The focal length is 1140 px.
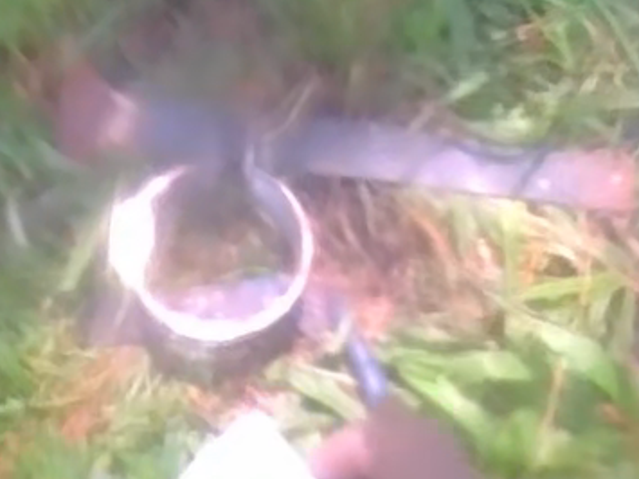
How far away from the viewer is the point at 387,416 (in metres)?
0.37

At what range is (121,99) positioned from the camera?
0.54m

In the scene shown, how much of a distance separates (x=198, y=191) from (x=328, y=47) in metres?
0.09

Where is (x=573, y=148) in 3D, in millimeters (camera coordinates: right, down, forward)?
(123, -44, 568)

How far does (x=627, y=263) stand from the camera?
55.4cm

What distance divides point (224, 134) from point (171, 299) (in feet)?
0.27

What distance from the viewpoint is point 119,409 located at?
522 mm

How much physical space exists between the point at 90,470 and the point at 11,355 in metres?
0.06

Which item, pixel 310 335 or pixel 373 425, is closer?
pixel 373 425

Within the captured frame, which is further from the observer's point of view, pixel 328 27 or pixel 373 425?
pixel 328 27

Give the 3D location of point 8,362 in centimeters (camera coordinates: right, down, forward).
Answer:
(-13.9, 5.5, 49.6)

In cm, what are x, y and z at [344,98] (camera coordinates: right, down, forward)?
(1.2, -6.8, 55.3)

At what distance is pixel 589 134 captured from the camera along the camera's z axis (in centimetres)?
56.6

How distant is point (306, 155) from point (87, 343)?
5.41 inches

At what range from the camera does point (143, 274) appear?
0.53m

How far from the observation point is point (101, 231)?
532 millimetres

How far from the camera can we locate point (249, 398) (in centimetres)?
52.8

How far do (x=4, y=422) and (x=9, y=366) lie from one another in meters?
0.03

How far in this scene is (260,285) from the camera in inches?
21.01

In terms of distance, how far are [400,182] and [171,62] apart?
12.5 centimetres

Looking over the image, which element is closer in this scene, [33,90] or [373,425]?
[373,425]
